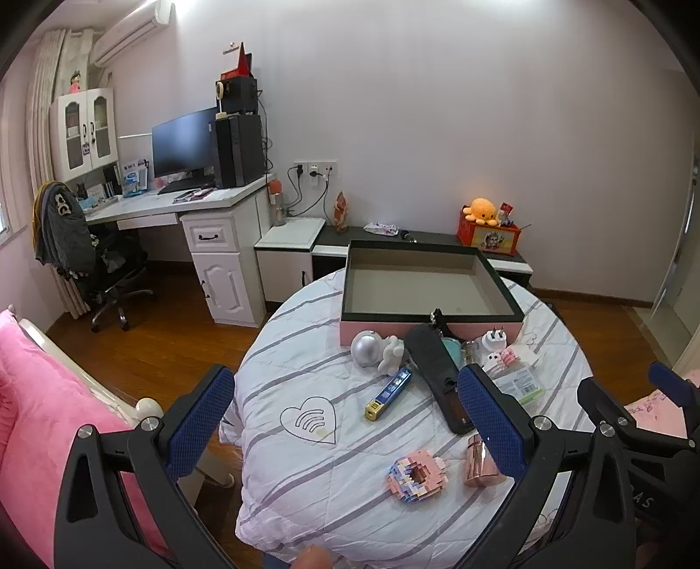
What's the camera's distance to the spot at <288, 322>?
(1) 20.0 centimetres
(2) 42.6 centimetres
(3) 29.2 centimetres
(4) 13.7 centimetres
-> 2
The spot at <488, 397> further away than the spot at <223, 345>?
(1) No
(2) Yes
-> 1
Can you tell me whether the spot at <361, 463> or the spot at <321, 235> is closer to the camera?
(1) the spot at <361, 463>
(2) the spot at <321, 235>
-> 1
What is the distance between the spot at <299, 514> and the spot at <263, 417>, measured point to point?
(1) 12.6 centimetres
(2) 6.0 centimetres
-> 1
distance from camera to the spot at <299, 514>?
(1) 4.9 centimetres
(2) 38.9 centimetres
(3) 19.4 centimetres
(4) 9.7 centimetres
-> 3
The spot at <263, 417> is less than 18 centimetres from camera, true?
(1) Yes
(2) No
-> 2
